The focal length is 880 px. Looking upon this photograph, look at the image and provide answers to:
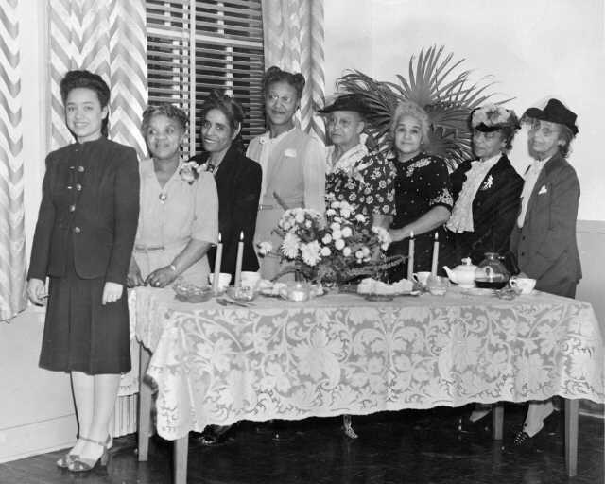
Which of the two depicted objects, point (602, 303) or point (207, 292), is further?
point (602, 303)

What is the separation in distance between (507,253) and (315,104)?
5.91 ft

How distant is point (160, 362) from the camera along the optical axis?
334 centimetres

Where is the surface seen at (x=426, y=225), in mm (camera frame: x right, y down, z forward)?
(646, -86, 4555)

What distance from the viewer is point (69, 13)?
4.35 metres

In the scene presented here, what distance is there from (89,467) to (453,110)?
3.26 metres

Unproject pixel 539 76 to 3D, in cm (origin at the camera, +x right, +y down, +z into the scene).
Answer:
(155, -108, 573)

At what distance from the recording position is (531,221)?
15.3 feet

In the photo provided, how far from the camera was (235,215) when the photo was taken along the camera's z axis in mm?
4414

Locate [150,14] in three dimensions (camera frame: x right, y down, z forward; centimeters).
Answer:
(-89, -134, 516)

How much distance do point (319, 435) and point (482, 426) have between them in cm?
96

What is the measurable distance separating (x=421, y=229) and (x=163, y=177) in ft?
4.49

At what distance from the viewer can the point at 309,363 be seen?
359 cm

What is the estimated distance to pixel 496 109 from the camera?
16.0 ft

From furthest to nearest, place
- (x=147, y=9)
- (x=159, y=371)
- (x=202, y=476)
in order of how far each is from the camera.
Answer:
(x=147, y=9), (x=202, y=476), (x=159, y=371)

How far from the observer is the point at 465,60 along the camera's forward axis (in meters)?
6.04

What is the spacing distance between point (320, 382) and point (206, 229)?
3.04 ft

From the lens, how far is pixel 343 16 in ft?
19.8

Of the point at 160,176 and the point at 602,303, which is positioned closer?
the point at 160,176

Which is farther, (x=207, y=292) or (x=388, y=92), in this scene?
(x=388, y=92)

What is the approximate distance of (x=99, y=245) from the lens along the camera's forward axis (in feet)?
12.5

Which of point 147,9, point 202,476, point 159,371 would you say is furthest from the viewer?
point 147,9

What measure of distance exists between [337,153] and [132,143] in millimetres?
1084
